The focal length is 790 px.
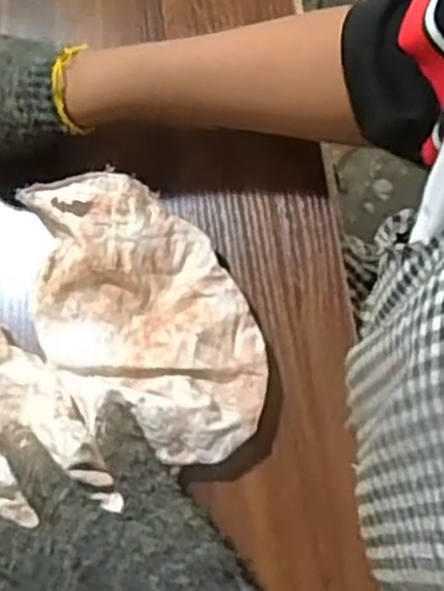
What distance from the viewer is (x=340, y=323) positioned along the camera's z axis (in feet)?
1.573

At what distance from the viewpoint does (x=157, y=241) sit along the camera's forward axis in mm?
455

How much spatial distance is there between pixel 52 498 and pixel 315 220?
0.719 ft

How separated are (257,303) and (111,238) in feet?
0.323

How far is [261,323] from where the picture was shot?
0.482 meters

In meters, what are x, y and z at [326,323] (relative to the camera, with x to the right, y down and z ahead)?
(0.061, 0.015, 0.479)

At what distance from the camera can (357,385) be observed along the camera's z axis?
41.5 cm

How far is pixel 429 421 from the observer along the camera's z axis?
0.995ft

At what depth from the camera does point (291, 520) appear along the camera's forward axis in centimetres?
45.7

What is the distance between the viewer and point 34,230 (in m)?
0.495

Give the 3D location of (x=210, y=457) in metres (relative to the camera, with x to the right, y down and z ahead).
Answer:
(-0.007, 0.085, 0.443)

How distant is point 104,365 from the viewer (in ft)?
1.456

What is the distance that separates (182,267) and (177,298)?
18 millimetres

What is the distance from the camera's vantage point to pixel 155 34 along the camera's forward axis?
0.536 m

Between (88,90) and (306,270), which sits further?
(306,270)

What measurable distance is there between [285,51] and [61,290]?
0.607ft

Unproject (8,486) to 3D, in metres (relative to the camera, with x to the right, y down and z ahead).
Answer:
(-0.119, 0.104, 0.453)

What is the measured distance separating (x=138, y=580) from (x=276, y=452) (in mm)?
105

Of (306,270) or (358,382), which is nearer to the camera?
(358,382)

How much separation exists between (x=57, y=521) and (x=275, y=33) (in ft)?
0.930
